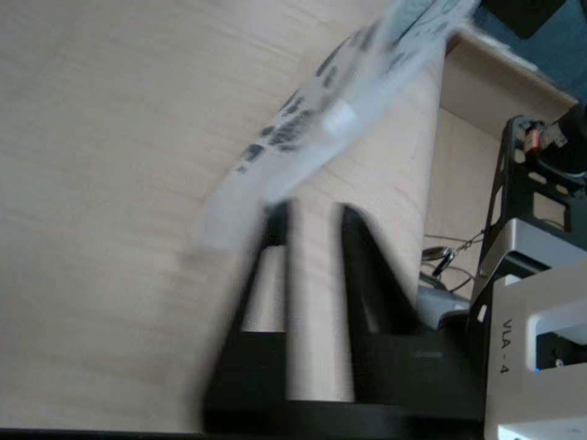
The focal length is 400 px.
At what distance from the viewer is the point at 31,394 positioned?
14.7 cm

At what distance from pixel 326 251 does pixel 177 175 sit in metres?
0.093

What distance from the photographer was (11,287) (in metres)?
0.162

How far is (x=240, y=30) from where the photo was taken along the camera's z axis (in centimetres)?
28.5

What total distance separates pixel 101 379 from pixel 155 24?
219mm

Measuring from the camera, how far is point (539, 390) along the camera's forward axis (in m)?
0.371

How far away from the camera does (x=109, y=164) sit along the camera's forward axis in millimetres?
204

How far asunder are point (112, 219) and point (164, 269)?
0.116 ft

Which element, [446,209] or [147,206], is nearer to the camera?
[147,206]

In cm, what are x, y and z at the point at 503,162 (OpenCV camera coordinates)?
(31.6, -8.6, 61.0)

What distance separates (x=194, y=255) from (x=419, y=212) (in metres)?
0.156

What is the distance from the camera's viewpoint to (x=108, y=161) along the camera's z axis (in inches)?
8.05

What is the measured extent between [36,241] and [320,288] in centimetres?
13.9

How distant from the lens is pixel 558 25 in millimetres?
1158

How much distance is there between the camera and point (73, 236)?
0.180 metres

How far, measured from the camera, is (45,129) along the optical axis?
0.656ft

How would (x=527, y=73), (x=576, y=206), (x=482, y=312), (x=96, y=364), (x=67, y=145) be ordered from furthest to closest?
(x=527, y=73)
(x=576, y=206)
(x=482, y=312)
(x=67, y=145)
(x=96, y=364)

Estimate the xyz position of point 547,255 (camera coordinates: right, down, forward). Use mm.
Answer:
(322, 46, 513)

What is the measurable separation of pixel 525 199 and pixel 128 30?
537mm

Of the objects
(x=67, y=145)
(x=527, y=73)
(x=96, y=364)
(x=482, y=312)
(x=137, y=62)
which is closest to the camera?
(x=96, y=364)

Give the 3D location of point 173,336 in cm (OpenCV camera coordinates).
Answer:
(-5.4, 5.2, 17.6)

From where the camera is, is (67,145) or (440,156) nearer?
(67,145)
